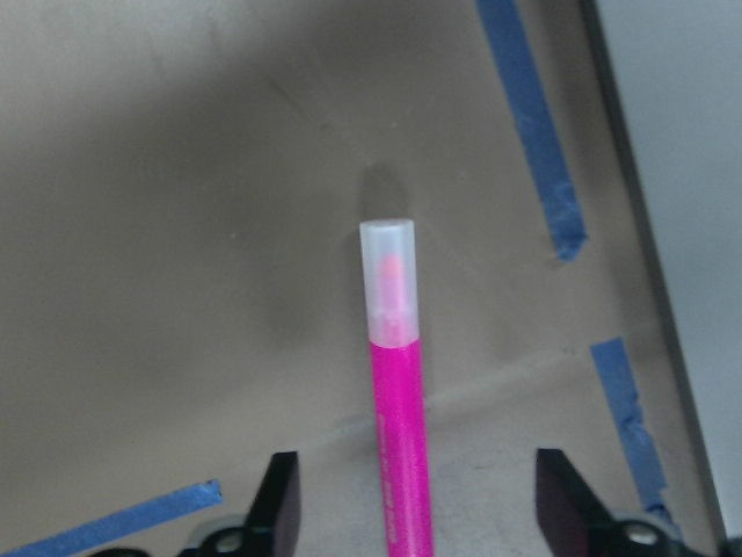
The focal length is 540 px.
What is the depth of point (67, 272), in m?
0.17
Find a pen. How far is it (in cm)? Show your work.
Pixel: (387, 240)
Opposite edges: (375, 390), (422, 387)
Size in the image = √((422 − 375)² + (390 − 387)²) = 47 px
True size ≈ 1.5 cm
Depth = focal length × true size / size in the image = 540 × 1.5 / 47 = 17.2 cm
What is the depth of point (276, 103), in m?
0.16
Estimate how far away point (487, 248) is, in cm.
16.7
